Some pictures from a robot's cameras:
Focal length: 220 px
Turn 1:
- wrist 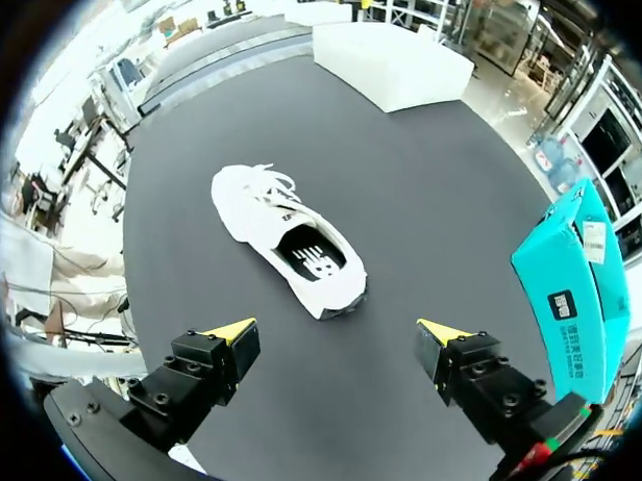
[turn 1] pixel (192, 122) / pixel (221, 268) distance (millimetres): 459
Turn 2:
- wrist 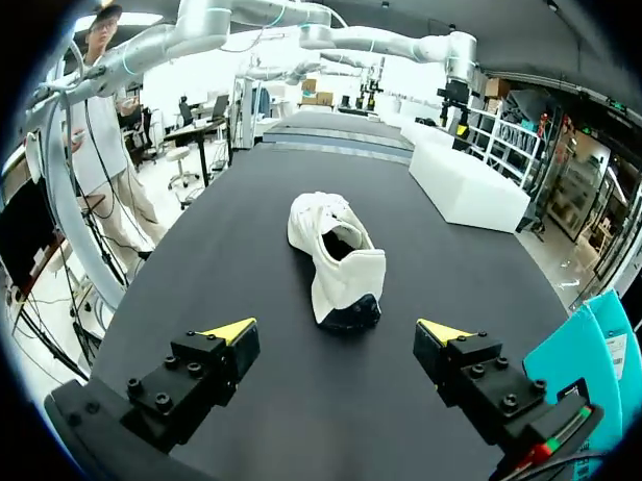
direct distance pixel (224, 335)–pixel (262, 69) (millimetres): 2012
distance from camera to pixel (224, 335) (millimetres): 87
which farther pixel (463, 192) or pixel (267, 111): pixel (267, 111)
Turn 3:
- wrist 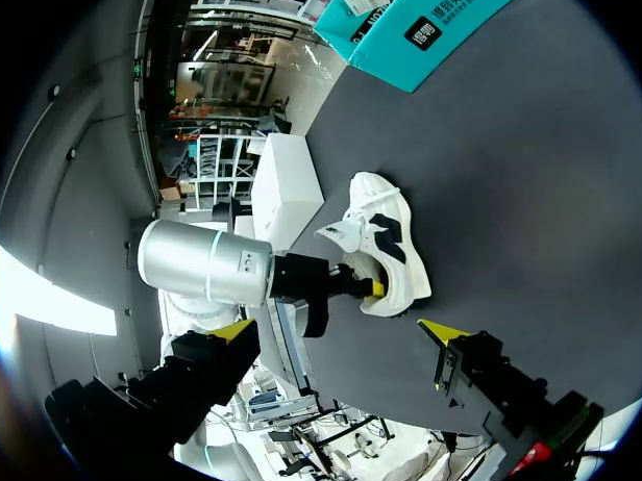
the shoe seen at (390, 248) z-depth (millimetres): 346
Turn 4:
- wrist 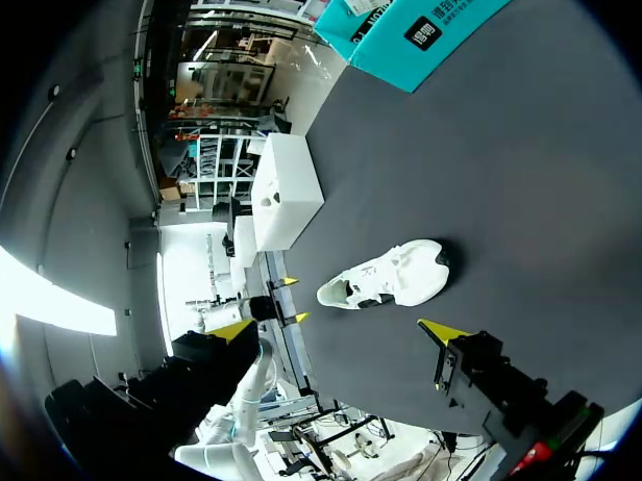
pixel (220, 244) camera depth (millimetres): 4589
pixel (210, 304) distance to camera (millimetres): 1537
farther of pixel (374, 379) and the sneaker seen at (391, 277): pixel (374, 379)
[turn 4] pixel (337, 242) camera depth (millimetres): 614
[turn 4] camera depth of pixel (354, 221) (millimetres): 536
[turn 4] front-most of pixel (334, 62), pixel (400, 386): pixel (400, 386)
